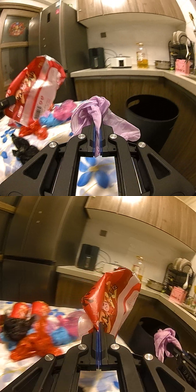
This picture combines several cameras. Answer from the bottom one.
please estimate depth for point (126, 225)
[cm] Point (126, 225) lies at roughly 117.6 cm from the camera.
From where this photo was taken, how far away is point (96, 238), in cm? Seen from the camera, point (96, 238) lies at a depth of 133.4 cm.
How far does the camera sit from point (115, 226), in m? From where the picture was taken, point (115, 226) is about 1.270 m away.
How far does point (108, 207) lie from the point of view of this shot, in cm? In this image, the depth of point (108, 207) is roughly 90.2 cm.
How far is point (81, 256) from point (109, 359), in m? A straight line from point (81, 256) to point (109, 359) would be 1.210 m long.
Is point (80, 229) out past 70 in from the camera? no
